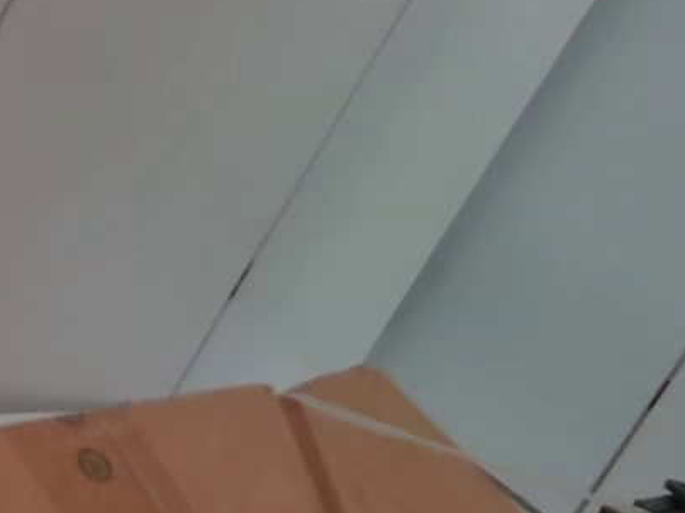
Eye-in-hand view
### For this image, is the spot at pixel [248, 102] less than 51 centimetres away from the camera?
no

